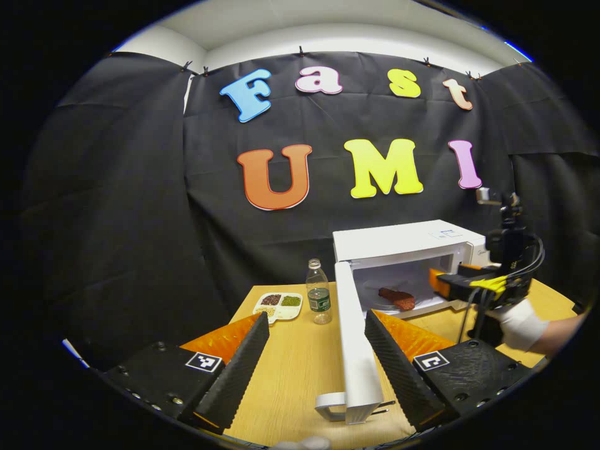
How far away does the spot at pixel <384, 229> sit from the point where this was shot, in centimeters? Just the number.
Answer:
58.8
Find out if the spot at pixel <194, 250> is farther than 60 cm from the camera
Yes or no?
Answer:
Yes
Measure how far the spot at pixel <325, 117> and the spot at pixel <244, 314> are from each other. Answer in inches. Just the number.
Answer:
37.4
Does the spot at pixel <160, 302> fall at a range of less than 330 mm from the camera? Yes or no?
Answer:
No
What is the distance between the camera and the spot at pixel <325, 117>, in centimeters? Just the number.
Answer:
77.8
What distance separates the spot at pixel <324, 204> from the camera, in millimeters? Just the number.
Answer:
811
